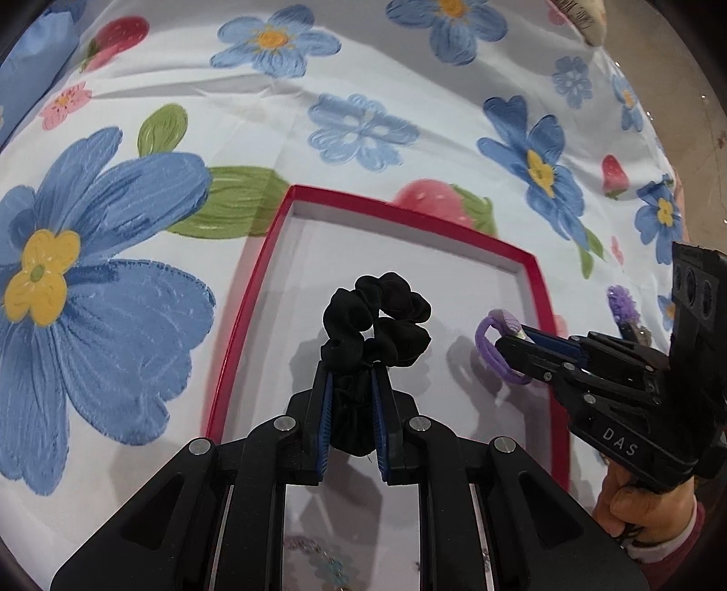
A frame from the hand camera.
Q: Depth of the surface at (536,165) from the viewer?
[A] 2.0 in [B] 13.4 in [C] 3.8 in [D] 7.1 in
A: [B] 13.4 in
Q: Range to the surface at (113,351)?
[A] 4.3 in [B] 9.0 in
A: [A] 4.3 in
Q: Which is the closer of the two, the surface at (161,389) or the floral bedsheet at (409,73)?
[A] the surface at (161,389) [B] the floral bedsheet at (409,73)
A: [A] the surface at (161,389)
